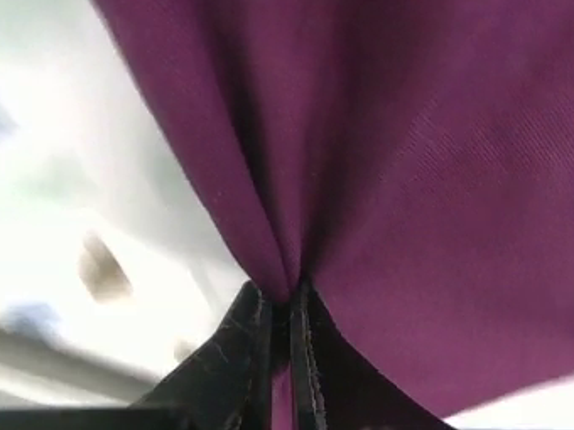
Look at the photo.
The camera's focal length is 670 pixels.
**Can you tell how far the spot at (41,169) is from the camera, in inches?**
5.4

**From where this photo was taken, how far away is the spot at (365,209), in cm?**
14.3

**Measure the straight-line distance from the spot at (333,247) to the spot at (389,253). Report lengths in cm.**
1.4

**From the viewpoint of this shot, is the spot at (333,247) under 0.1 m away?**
no

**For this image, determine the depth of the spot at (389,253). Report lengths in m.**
0.153

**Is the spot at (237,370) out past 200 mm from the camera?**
no

